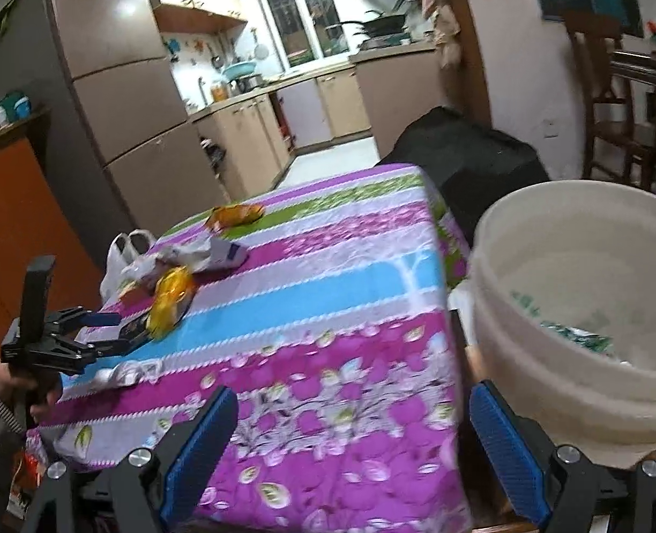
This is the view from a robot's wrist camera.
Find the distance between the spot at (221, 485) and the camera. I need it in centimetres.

~19.1 cm

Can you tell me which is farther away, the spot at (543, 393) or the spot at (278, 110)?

The spot at (278, 110)

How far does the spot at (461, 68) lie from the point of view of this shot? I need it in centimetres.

~125.5 cm

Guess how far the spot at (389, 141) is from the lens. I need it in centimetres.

~167.7 cm

